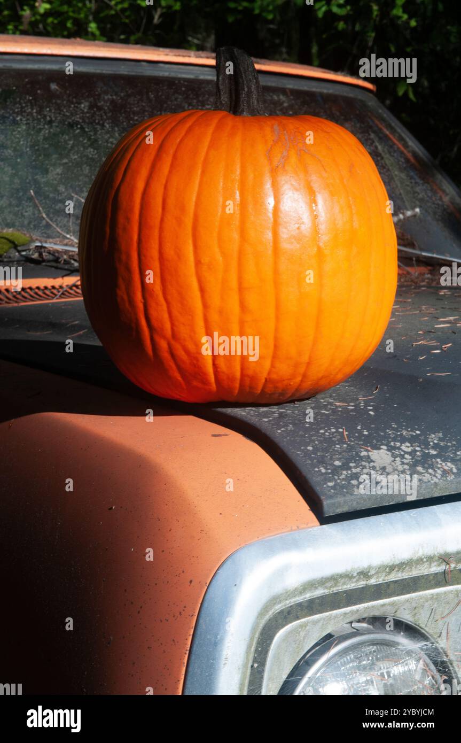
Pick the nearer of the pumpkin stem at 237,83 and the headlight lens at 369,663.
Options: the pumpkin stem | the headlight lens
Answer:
the headlight lens
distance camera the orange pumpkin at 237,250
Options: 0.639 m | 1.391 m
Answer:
1.391 m
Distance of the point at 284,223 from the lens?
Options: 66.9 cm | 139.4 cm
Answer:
139.4 cm
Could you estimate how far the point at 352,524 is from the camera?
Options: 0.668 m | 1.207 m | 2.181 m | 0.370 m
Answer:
1.207 m
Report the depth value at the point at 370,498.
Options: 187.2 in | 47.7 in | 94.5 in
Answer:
47.7 in
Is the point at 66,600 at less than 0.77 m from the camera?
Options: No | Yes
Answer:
No
